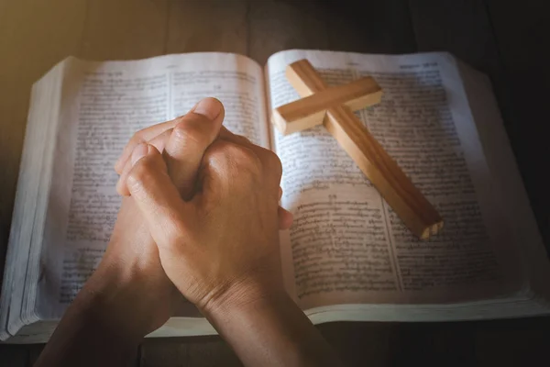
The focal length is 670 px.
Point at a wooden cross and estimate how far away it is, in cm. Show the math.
Position in the image: (355, 139)
Endpoints: (289, 65), (437, 230)
Apparent size = sqrt((437 - 289)^2 + (230 - 65)^2) = 222 px
True size ≈ 16.0 cm
Distance = focal length * true size / apparent size = 670 * 16.0 / 222 = 48.3 cm
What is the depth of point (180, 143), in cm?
39.5
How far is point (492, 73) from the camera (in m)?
0.55
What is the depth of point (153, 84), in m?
0.51
